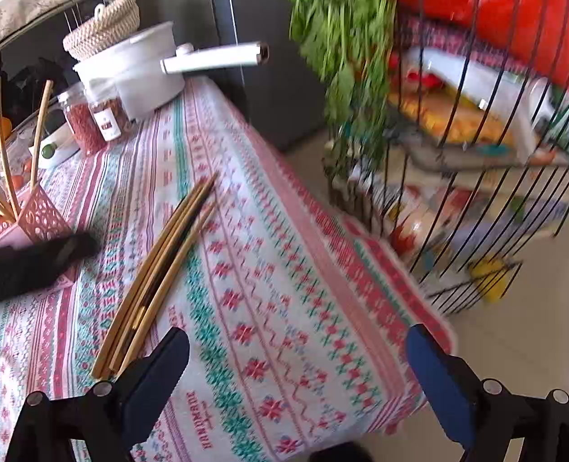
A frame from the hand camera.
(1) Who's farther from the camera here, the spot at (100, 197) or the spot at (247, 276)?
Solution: spot at (100, 197)
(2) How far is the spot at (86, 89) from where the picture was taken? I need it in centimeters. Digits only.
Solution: 37.5
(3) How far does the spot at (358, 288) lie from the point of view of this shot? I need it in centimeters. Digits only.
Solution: 19.6
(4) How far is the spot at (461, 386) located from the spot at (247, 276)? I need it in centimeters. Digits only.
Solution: 17.0
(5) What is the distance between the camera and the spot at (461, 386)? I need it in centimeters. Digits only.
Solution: 6.1
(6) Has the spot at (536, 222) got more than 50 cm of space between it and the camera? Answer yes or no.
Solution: No
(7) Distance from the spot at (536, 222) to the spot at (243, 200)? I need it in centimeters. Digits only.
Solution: 35.3
